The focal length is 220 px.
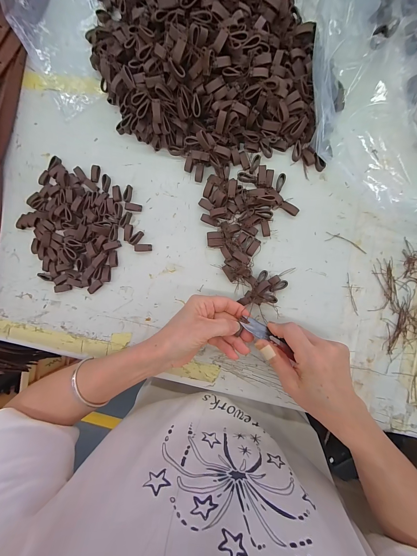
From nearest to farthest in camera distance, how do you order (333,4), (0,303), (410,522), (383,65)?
(410,522) → (333,4) → (383,65) → (0,303)

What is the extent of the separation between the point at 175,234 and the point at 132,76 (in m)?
0.20

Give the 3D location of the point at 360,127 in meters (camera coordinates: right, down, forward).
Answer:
(0.193, -0.190, 0.282)

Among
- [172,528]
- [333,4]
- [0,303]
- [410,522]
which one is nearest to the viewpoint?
[172,528]

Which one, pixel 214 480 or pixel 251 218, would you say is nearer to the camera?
pixel 214 480

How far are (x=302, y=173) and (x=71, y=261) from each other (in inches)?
13.25

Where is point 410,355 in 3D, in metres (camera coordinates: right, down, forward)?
(0.246, 0.094, 0.270)

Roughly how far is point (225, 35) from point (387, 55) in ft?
0.63

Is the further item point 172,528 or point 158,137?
point 158,137

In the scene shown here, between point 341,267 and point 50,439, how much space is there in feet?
1.22

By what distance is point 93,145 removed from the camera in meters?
0.33

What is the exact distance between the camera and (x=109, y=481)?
205mm

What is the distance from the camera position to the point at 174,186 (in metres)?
0.31

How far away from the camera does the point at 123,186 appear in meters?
0.32

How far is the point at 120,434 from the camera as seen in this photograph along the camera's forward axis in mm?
261

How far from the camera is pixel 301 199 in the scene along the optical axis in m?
0.29

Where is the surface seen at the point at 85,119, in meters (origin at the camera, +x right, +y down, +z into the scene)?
(-0.184, -0.238, 0.333)

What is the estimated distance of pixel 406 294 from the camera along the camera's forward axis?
271 millimetres

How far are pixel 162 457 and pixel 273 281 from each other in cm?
22.6

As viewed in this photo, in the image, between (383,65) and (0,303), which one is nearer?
(383,65)

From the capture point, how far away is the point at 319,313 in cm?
28.5

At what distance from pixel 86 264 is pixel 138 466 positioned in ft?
0.82

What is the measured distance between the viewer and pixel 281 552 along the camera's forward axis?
17.1 centimetres
